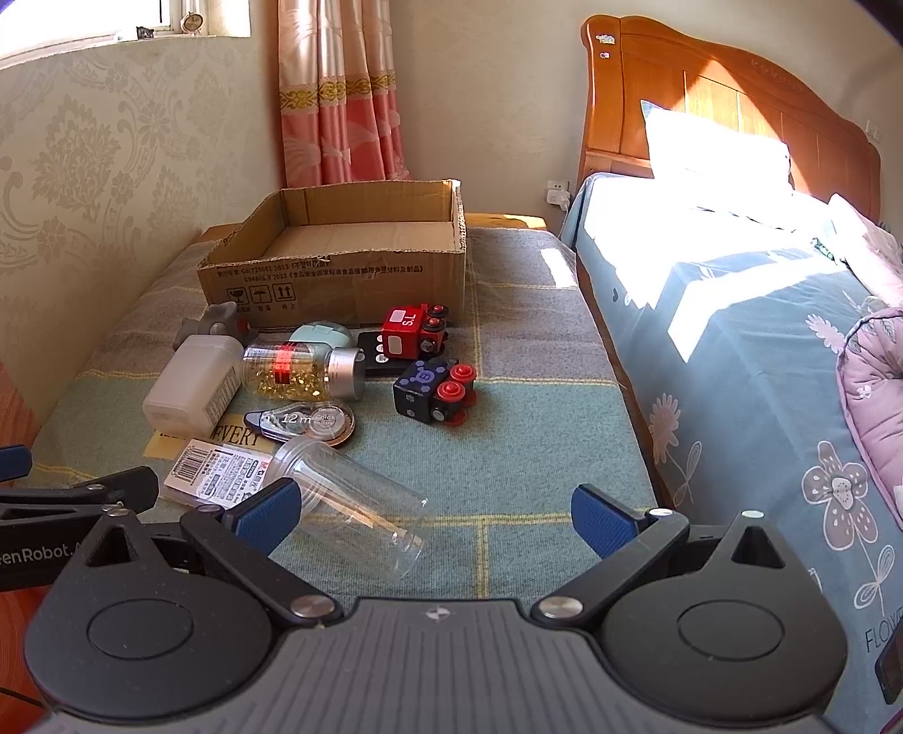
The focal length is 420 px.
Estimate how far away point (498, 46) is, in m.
1.105
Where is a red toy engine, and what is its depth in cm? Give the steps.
Position in the image: (412, 332)
Endpoints: (381, 329), (446, 333)
Apparent span = √((446 − 381)² + (333 − 329)²) = 65 px
True span ≈ 5.2 cm
Depth = focal length × true span ÷ apparent span = 420 × 5.2 ÷ 65 = 33.6 cm
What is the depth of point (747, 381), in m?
0.520
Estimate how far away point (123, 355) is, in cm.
36.5
